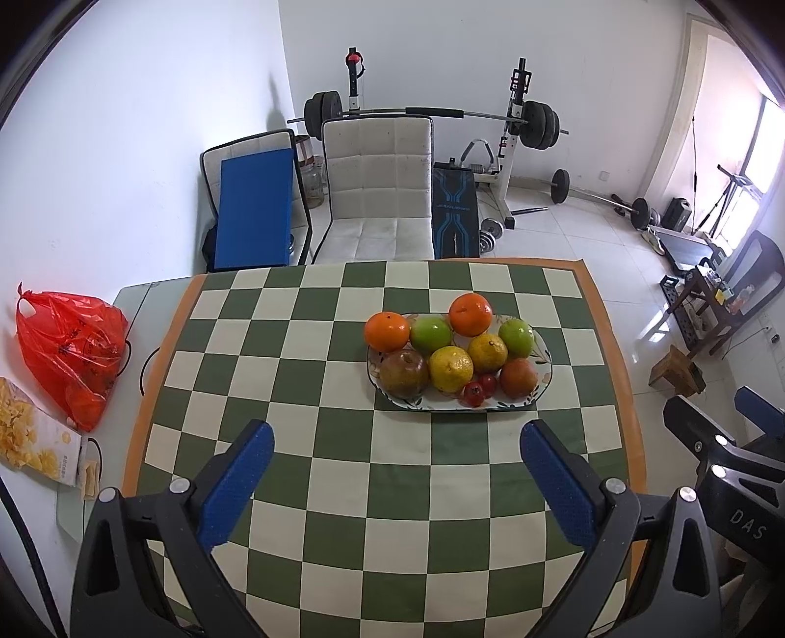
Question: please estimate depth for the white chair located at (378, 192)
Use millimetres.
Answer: 1061 millimetres

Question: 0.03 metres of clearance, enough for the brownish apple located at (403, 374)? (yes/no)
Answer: no

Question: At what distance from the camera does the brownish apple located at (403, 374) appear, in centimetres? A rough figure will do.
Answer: 37 centimetres

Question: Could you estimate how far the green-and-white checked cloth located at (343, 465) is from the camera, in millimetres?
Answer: 368 millimetres

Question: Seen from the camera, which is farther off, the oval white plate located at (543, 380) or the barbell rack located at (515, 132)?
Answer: the barbell rack

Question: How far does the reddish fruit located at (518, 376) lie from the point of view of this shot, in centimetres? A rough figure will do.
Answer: 37 centimetres

